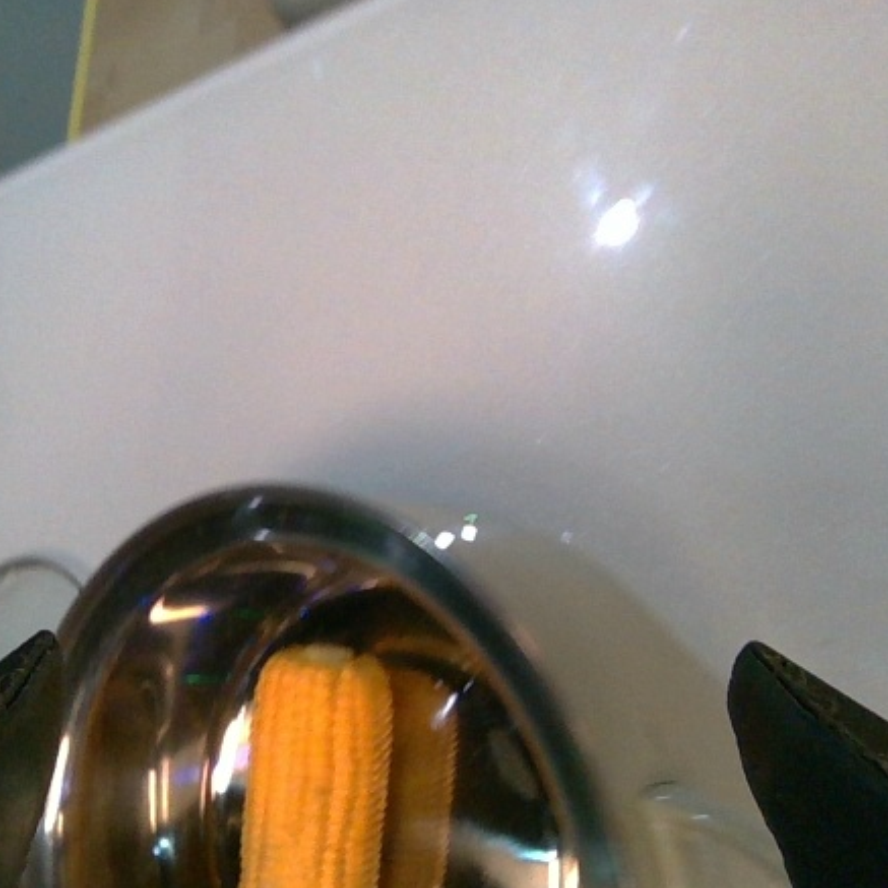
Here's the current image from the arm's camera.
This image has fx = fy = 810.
If I wanted my jaws lined up with the corn seen at (322, 708), how far would I slide sideways?
=> 11 mm to the left
What's the depth of the corn seen at (322, 708) in this frame?
=> About 284 mm
in gripper frame, up/down to the corn seen at (322, 708)?
=> 140 mm down
